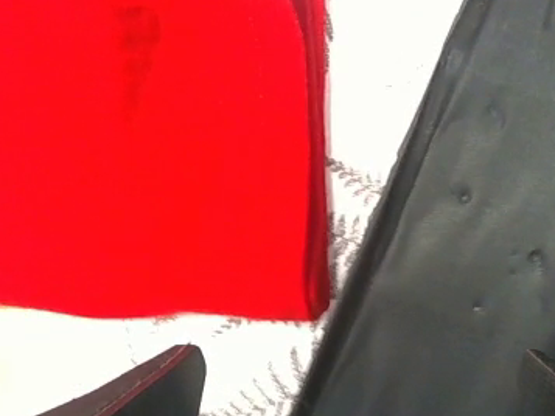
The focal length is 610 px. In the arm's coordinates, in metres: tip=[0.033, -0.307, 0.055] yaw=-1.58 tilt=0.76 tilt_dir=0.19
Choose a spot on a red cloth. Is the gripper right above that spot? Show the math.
Red cloth: pixel (101, 78)
Going straight down, the gripper lands at: (381, 330)
Offset right in the picture ≈ -0.088 m
Offset up in the picture ≈ 0.077 m
Picture right, in the arm's axes = (cos(yaw), sin(yaw)) = (cos(-1.58), sin(-1.58)) = (-0.009, -1.000)
Picture up, in the arm's axes = (-sin(yaw), cos(yaw)) = (1.000, -0.009)
Move = offset right × picture right + offset up × picture up = -0.088 × (-0.009, -1.000) + 0.077 × (1.000, -0.009) = (0.078, 0.087) m
Goal = tip + move = (0.033, -0.307) + (0.078, 0.087) = (0.111, -0.220) m
Distance to move = √(0.078² + 0.087²) = 0.117 m
Lined up (within 0.02 m)? 0.117 ≥ 0.02, so no
